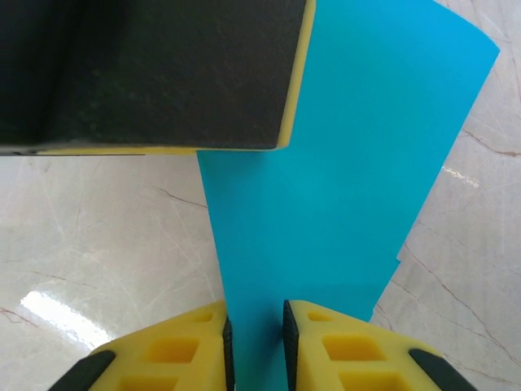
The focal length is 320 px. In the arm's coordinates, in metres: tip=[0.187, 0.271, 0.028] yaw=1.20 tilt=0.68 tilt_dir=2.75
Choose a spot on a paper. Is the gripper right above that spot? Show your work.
Paper: pixel (313, 217)
Spot straight below the gripper: (261, 313)
Error right in the image ≈ 0.019 m
Error up in the image ≈ 0.031 m
Image right, in the arm's axes = (cos(yaw), sin(yaw)) = (cos(1.20), sin(1.20)) = (0.362, 0.932)
Image up, in the arm's axes = (-sin(yaw), cos(yaw)) = (-0.932, 0.362)
Move = error right × image right + error up × image up = 0.019 × (0.362, 0.932) + 0.031 × (-0.932, 0.362) = (-0.022, 0.029) m
New position = tip + move = (0.187, 0.271) + (-0.022, 0.029) = (0.165, 0.300) m
Length of the move = √((-0.022)² + 0.029²) = 0.036 m
Lined up (within 0.02 m)? 0.036 ≥ 0.02, so no
